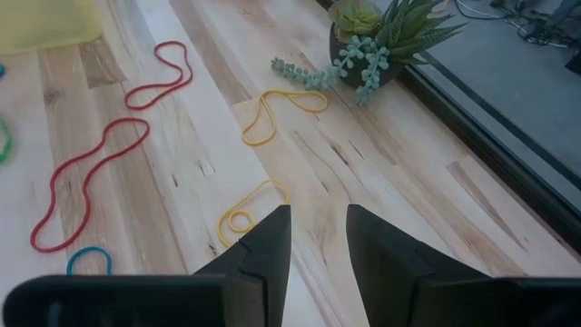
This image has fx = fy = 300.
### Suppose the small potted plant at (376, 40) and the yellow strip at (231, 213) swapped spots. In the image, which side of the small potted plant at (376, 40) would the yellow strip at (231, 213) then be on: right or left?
Right

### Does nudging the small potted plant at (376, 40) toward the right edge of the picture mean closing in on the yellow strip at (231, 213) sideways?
No

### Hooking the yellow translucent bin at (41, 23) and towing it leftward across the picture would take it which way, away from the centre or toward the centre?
Away from the centre

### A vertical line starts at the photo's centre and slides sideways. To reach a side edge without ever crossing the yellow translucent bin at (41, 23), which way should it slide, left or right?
Right

